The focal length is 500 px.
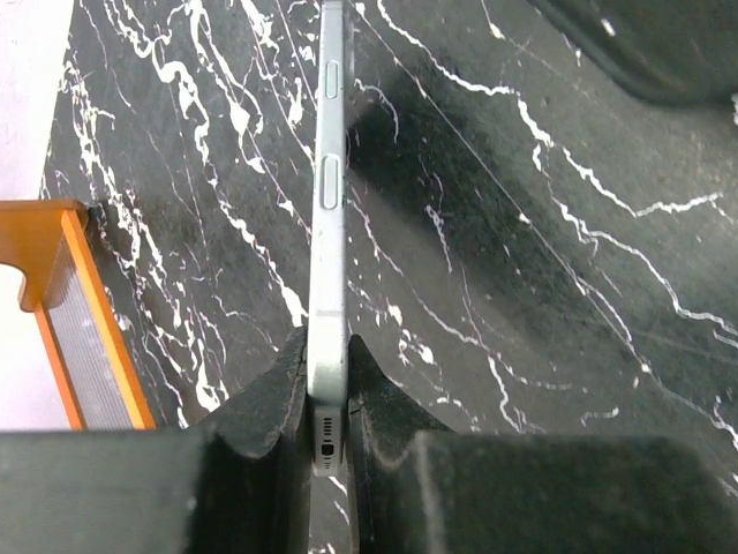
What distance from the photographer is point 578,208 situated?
159 mm

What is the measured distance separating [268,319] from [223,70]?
0.464ft

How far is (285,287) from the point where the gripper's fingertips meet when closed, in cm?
12.0

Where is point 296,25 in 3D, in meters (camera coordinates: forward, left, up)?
(0.231, 0.034, 0.117)

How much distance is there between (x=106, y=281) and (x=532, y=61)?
407mm

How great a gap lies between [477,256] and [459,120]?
0.162ft

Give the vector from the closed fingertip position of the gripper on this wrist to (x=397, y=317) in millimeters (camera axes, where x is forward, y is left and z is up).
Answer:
(66, -24, 2)

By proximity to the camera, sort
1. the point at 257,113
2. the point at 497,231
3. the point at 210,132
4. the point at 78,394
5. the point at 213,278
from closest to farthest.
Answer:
the point at 497,231 < the point at 257,113 < the point at 210,132 < the point at 213,278 < the point at 78,394

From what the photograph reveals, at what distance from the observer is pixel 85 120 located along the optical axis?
0.42 meters

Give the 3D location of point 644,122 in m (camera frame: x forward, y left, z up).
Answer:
(0.144, -0.077, 0.043)

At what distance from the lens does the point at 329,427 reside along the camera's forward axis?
0.317 ft

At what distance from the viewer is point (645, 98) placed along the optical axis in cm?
14.3

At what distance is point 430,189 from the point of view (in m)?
0.19

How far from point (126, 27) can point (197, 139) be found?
4.98 inches

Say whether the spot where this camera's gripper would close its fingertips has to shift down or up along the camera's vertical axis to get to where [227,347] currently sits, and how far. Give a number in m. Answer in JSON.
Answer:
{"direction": "down", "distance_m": 0.026}

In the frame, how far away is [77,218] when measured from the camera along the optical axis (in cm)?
43.3

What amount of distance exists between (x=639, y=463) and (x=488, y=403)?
0.533 feet

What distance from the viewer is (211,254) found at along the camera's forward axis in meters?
0.31

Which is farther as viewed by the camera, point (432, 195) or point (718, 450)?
point (432, 195)

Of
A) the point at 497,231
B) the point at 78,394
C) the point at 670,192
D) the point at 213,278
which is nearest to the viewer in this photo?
the point at 670,192

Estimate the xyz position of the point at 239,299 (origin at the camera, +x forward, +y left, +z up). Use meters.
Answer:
(0.295, 0.078, -0.014)

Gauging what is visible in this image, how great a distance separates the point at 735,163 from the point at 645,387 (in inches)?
2.62

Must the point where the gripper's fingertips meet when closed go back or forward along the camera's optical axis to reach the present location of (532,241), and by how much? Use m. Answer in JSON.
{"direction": "forward", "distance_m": 0.022}

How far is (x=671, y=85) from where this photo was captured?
0.14 meters

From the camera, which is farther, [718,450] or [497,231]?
[497,231]

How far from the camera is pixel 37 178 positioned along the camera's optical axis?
1.779ft

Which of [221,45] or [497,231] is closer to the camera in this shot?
[497,231]
